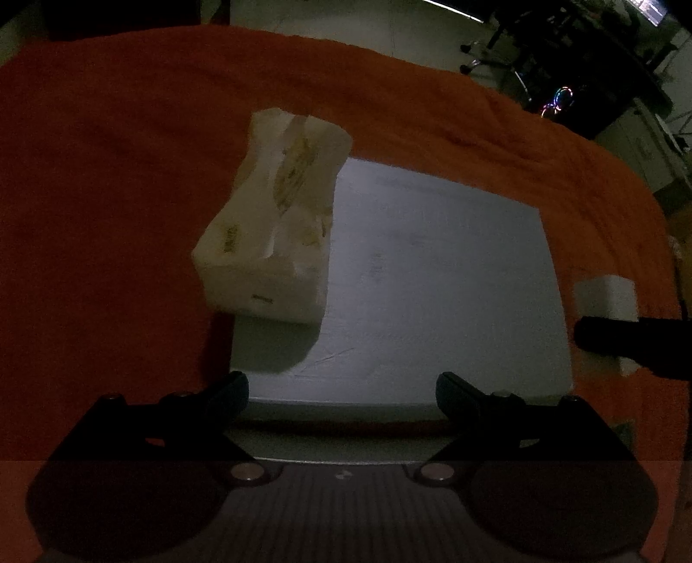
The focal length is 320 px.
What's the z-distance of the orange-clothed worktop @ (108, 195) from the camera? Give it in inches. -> About 10.8in.
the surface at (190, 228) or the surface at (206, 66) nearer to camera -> Looks like the surface at (190, 228).
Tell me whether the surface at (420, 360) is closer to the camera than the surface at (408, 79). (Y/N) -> Y
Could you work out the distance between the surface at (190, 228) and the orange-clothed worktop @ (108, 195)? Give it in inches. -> It comes to 4.6in.
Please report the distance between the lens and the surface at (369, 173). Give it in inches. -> Its depth is about 12.2in.
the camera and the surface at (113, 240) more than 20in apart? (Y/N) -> N
